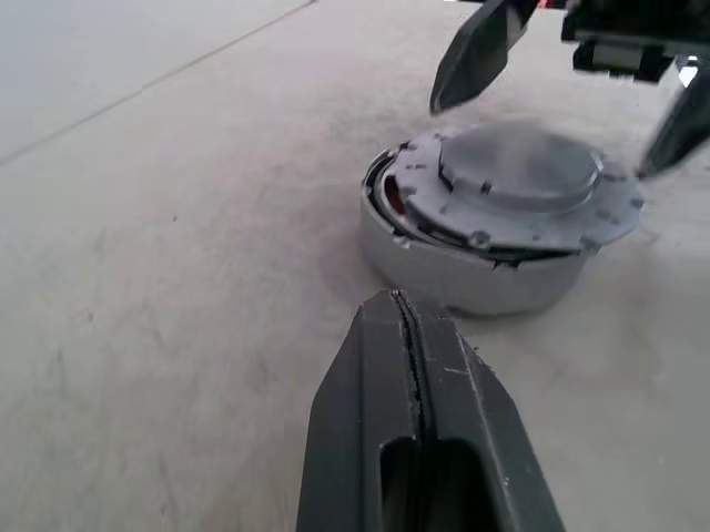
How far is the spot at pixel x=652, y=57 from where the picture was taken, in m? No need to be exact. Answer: Roughly 0.17m.
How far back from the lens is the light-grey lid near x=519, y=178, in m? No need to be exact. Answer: That's 0.15m.
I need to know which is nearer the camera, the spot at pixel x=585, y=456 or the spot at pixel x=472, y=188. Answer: Pretty sure it's the spot at pixel x=585, y=456.
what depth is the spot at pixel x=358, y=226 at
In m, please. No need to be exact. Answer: I'd estimate 0.19m.
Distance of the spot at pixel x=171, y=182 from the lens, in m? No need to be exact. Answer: Depth: 0.22m.
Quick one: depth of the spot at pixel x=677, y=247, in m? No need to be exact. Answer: Estimated at 0.19m.
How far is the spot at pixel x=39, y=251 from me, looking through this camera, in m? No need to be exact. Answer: Maybe 0.18m.
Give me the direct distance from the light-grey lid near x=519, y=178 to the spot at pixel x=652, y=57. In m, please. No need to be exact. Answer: roughly 0.08m
